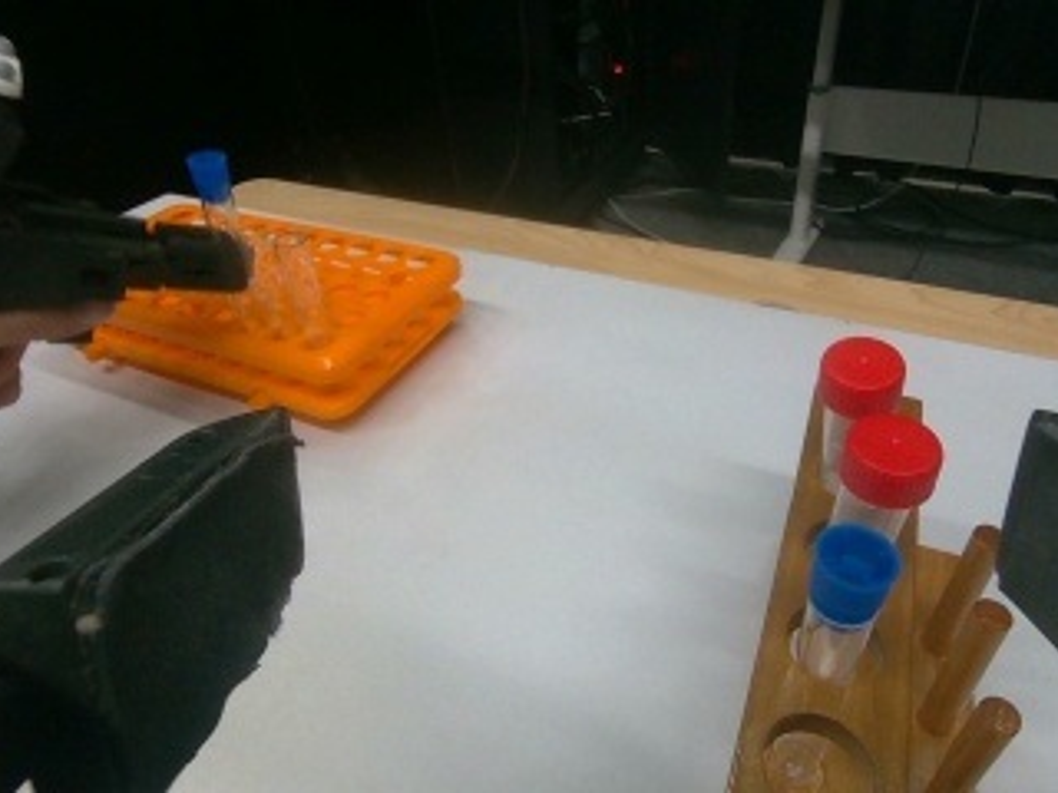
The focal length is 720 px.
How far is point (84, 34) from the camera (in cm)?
115.9
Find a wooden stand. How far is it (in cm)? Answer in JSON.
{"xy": [907, 745], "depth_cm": 15.4}
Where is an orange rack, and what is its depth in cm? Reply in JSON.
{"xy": [305, 341], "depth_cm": 35.8}
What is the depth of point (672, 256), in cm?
55.0
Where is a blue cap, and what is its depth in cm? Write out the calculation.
Pixel: (854, 553)
Edge pixels: (856, 527), (856, 626)
Size in the image = 626 - 527 = 99 px
Real size ≈ 2.0 cm
Depth = focal length · real size / size in the image = 720 · 2.0 / 99 = 14.5 cm
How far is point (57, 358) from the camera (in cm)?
44.6
